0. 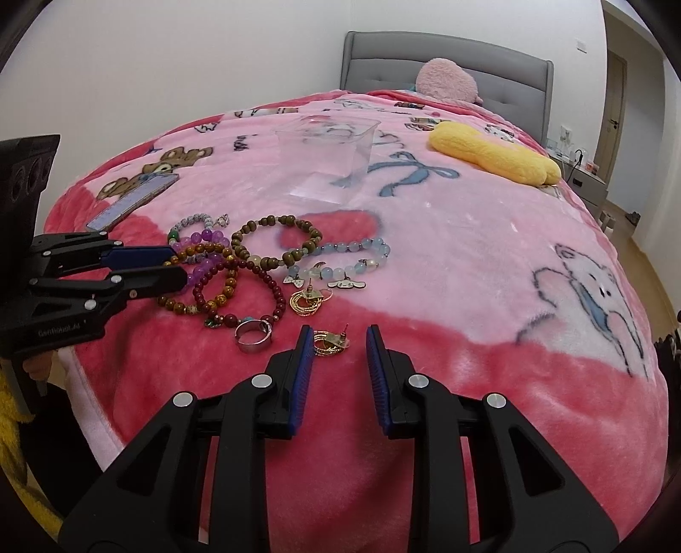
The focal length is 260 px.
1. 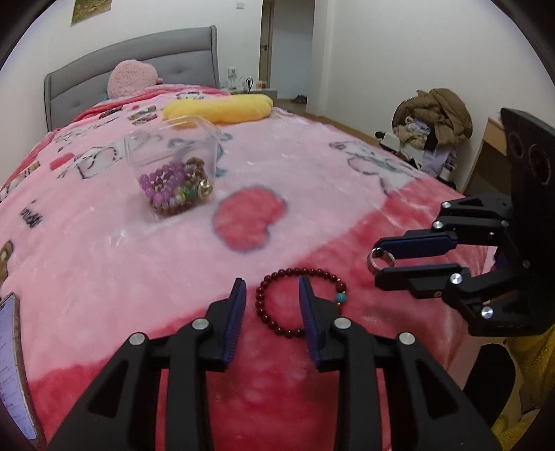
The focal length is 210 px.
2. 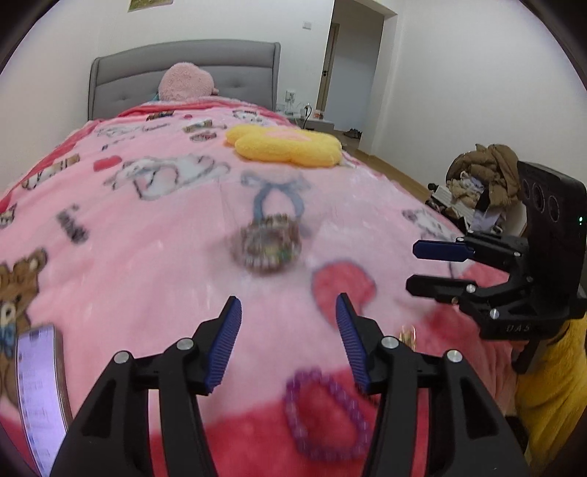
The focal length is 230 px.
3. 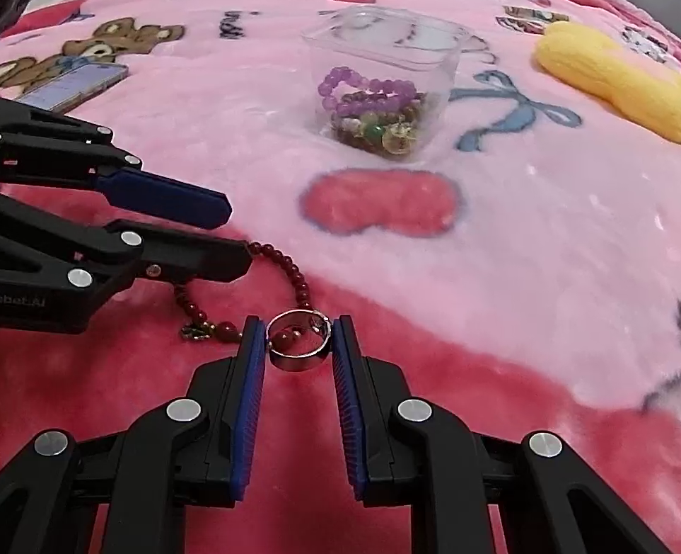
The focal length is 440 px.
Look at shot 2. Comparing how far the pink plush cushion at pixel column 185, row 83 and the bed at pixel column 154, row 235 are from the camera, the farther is the pink plush cushion.
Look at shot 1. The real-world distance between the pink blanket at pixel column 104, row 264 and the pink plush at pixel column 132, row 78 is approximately 164 cm.
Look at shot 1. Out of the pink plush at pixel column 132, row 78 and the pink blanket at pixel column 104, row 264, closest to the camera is the pink blanket.
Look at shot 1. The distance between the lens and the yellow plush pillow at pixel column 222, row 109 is 43 cm.
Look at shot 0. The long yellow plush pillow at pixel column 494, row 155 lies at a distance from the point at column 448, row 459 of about 49 cm.
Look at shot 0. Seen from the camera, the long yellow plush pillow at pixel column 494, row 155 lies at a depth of 38 cm.
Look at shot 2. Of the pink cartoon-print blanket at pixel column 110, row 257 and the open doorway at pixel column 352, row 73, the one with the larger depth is the open doorway.
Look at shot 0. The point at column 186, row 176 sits 33 cm from the camera.
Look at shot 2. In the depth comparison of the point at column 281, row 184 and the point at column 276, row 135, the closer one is the point at column 281, row 184.
